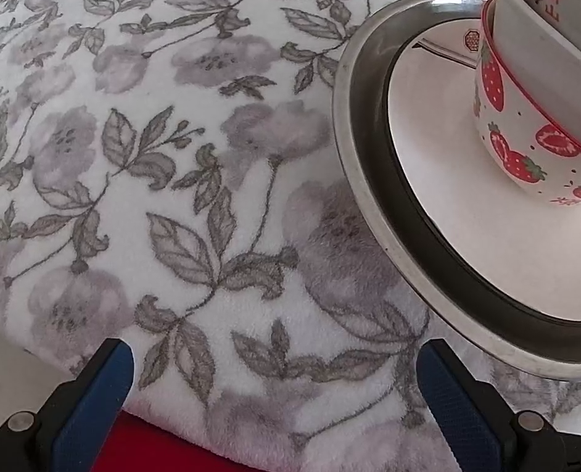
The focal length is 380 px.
**Tell me if the surface at <578, 158> is farther away than the surface at <412, 366>.**
nope

**How far is the surface at <155, 123> from the surface at <412, 366>? No need to be exact.**
214 mm

**The surface at <15, 284>: less than 90 mm from camera?**
nope

**In the actual world, the surface at <180, 358> is how far from the surface at <15, 284>? No need to be exact.**
127 mm

